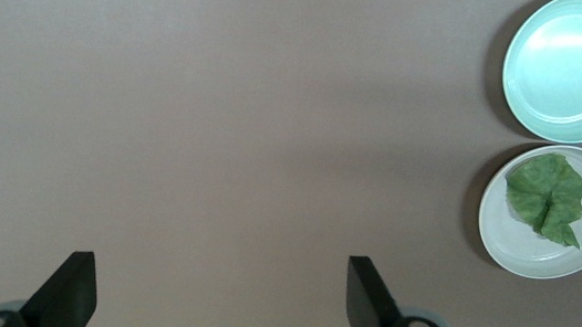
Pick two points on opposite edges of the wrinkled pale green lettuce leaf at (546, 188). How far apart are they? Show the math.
True span ≈ 11.6 cm
Opposite edges: (539, 233), (552, 154)
Apparent span = √((552 - 539)² + (233 - 154)²) = 80 px
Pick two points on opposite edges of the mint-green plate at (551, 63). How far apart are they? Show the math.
True span ≈ 18.2 cm
Opposite edges: (551, 1), (551, 139)
Apparent span = 139 - 1 = 138 px
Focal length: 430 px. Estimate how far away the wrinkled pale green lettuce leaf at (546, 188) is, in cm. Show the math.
Depth = focal length × true span / apparent span = 430 × 11.6 / 80 = 62.4 cm
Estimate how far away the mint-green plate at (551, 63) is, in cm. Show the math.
Depth = focal length × true span / apparent span = 430 × 18.2 / 138 = 56.7 cm
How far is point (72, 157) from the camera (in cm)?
61.1
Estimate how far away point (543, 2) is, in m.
0.56
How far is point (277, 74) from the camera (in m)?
0.58
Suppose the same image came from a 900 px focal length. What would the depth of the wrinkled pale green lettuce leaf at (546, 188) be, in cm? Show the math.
Depth = focal length × true span / apparent span = 900 × 11.6 / 80 = 130.5 cm
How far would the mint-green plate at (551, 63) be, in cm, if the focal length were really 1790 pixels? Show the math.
Depth = focal length × true span / apparent span = 1790 × 18.2 / 138 = 236.1 cm
